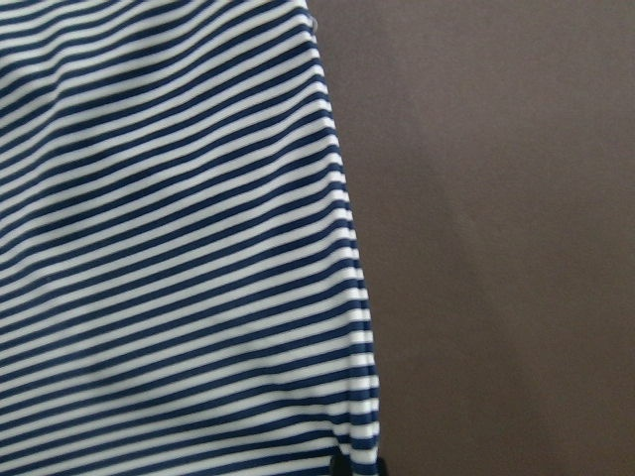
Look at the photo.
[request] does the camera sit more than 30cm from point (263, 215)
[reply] no
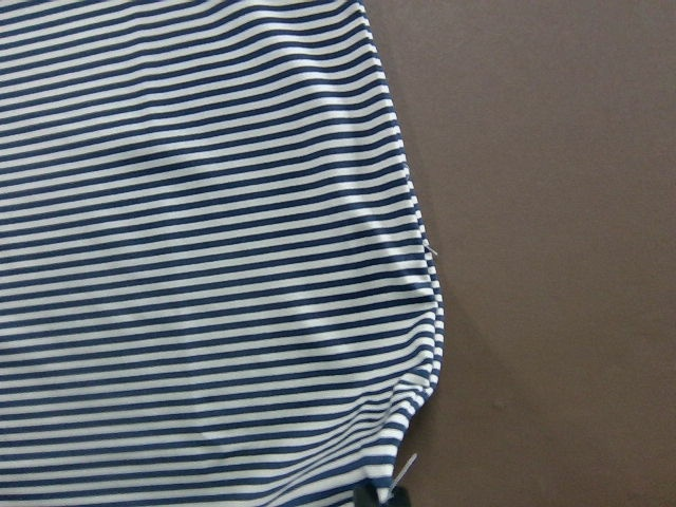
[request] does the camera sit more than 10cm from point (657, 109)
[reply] yes
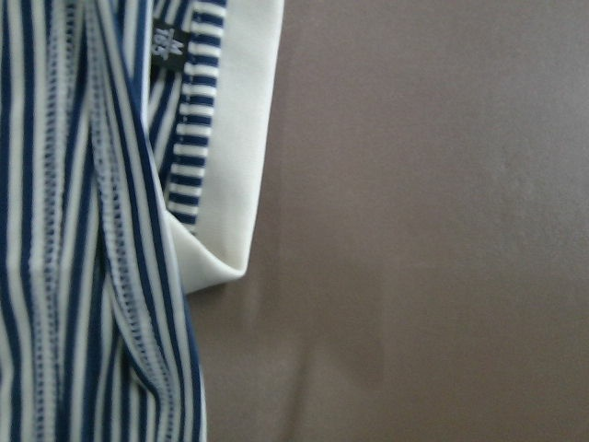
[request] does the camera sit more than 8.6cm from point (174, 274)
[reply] yes
